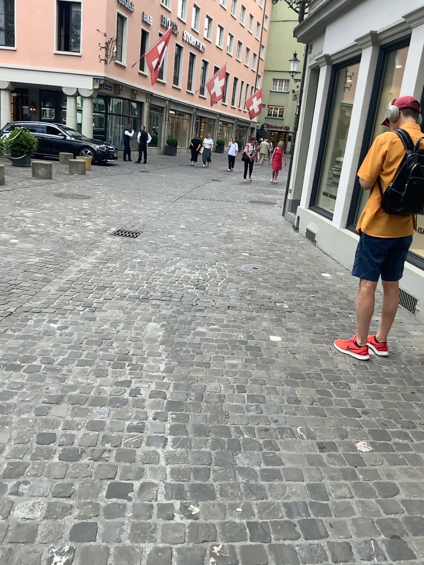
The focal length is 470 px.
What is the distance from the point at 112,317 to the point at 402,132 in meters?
2.37

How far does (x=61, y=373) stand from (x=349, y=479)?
1.63 metres

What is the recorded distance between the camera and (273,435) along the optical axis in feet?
7.50

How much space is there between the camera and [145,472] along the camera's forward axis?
1968 mm

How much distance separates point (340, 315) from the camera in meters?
4.03

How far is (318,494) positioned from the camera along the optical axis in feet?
6.28

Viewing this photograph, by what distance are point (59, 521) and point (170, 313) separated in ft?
7.20

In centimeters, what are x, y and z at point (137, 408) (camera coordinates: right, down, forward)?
(-38, 68, 242)

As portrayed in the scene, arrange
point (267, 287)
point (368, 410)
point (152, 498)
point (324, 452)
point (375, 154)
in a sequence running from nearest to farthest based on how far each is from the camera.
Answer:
point (152, 498) → point (324, 452) → point (368, 410) → point (375, 154) → point (267, 287)

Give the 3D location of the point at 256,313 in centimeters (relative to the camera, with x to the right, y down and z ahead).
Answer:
(37, 31, 391)

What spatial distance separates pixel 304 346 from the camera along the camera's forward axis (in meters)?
3.33

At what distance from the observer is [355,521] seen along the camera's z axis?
70.6 inches

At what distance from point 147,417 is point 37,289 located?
2.18 meters

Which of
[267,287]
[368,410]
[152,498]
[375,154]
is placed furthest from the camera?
[267,287]

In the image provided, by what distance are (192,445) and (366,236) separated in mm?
1774

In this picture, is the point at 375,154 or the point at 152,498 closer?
the point at 152,498

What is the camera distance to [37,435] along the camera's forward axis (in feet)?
7.00

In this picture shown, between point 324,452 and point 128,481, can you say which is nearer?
point 128,481

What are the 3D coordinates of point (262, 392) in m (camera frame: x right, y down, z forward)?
(0.29, 0.66, 2.67)

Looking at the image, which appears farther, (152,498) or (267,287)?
(267,287)

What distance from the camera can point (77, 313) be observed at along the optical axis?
362 cm

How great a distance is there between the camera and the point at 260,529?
67.6 inches

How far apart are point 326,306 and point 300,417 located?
1.90 meters
